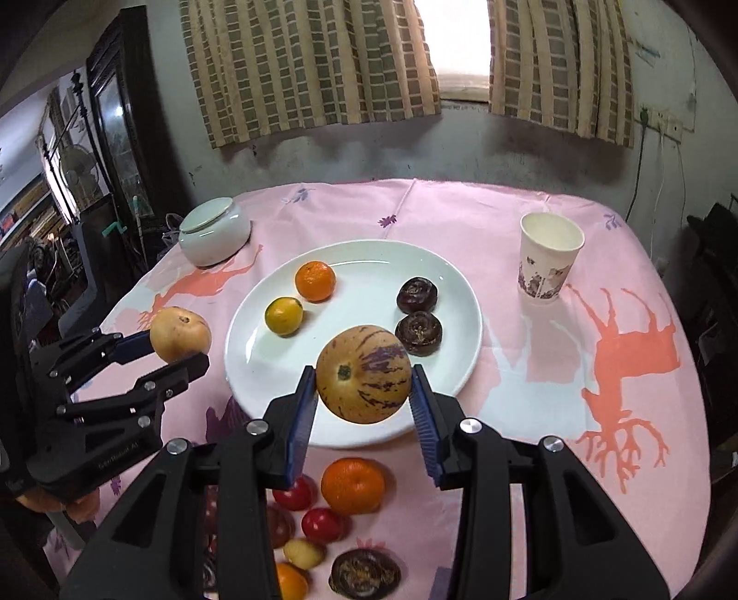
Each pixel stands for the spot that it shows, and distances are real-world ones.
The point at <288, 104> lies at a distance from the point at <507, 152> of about 76.6 centimeters.
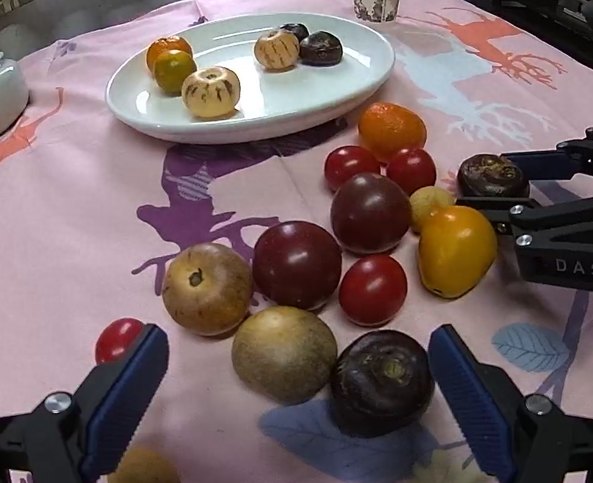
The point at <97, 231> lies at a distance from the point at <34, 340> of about 7.9 centimeters.
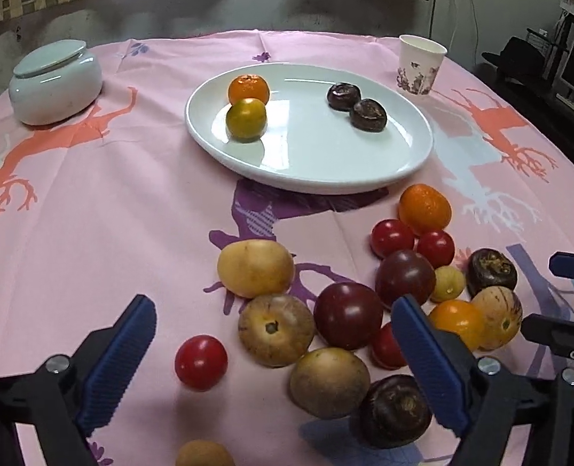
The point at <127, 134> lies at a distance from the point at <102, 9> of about 80.3 centimeters.
